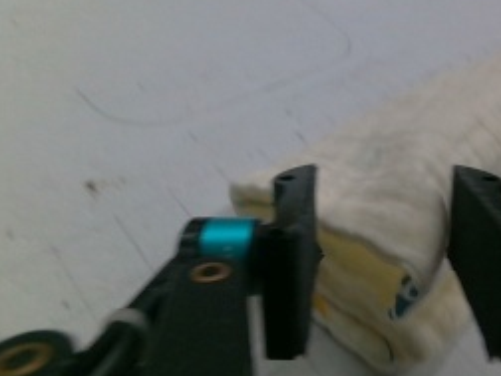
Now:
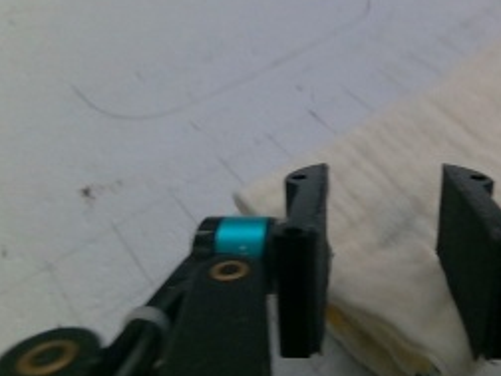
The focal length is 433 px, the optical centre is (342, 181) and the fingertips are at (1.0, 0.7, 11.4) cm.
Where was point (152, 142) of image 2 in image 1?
[153, 146]
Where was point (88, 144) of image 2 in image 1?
[92, 142]
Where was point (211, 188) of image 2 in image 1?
[208, 191]
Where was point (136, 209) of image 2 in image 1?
[138, 205]
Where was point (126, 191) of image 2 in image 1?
[128, 188]
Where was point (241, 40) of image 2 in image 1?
[235, 65]
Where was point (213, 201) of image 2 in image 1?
[210, 203]
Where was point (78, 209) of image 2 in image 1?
[82, 201]
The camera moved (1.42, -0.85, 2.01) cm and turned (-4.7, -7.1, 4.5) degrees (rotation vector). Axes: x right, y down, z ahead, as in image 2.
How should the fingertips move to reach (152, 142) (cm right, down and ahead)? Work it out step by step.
Match in image 1: (153, 146)
Lens distortion: small
Corrected for the turn = (153, 146) rotated by (4.7, 7.1, -4.5) degrees = (209, 125)
Shift in x = 209 - 152 = 57 px
Pixels from centre = 209 - 342 = -133 px
Depth = (focal length * move right - pixels from centre * move ahead) / shift = (433 * 1.42 - (-133) * 2.01) / 57 = (614.86 - (-267.33)) / 57 = 882.19 / 57 = 15.5 cm
Right of the camera = (x - centre x) * depth / focal length = (152 - 342) * 15.5 / 433 = -6.8 cm
Down from the camera = (y - centre y) * depth / focal length = (142 - 181) * 15.5 / 433 = -1.4 cm
Offset = (right, down, depth) - fingertips = (-6.8, -1.4, 15.5) - (1.0, 0.7, 11.4) = (-7.8, -2.1, 4.1) cm
Would closing now pinch that exact spot? no
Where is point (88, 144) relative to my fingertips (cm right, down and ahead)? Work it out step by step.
Match in image 1: (92, 142)
Lens distortion: small
Corrected for the turn = (92, 142) rotated by (4.7, 7.1, -4.5) degrees = (154, 126)
Shift in x = 154 - 88 = 66 px
Pixels from centre = 154 - 342 = -188 px
Depth = (focal length * move right - pixels from centre * move ahead) / shift = (433 * 1.42 - (-188) * 2.01) / 66 = (614.86 - (-377.88)) / 66 = 992.74 / 66 = 15.0 cm
Right of the camera = (x - centre x) * depth / focal length = (88 - 342) * 15.0 / 433 = -8.8 cm
Down from the camera = (y - centre y) * depth / focal length = (144 - 181) * 15.0 / 433 = -1.3 cm
Offset = (right, down, depth) - fingertips = (-8.8, -1.3, 15.0) - (1.0, 0.7, 11.4) = (-9.8, -2.0, 3.6) cm
Would closing now pinch that exact spot? no
